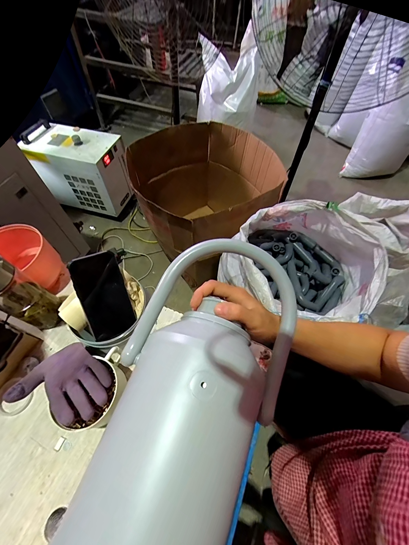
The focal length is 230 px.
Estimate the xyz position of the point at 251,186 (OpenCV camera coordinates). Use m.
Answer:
(0.260, -0.472, 1.266)

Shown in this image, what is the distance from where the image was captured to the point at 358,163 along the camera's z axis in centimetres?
159.7

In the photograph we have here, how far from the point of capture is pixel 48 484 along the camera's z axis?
37.2cm

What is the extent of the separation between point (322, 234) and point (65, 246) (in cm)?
116.1

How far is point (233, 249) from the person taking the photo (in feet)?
1.018

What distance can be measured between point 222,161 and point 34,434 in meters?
1.352

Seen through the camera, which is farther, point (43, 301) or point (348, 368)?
point (43, 301)

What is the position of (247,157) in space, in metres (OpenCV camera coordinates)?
(0.223, -0.590, 1.181)

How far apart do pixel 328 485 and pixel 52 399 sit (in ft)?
1.657

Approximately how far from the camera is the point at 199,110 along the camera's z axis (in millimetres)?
1708

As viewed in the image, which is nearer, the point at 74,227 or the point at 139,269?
the point at 74,227

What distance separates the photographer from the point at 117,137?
133.0 centimetres

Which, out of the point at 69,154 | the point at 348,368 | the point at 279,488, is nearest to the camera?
the point at 348,368

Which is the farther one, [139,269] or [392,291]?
[139,269]

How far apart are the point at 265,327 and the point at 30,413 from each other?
1.497 feet

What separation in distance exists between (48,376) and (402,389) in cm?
56.3

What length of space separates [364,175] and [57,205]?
1986 mm

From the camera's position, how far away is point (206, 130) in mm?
1178

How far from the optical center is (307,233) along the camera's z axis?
817 mm

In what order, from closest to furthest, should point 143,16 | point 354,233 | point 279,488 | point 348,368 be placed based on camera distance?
point 348,368 < point 279,488 < point 354,233 < point 143,16

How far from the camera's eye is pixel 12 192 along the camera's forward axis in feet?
2.844

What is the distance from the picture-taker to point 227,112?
1.472 metres

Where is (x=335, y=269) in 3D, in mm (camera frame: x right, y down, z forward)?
(412, -9, 722)
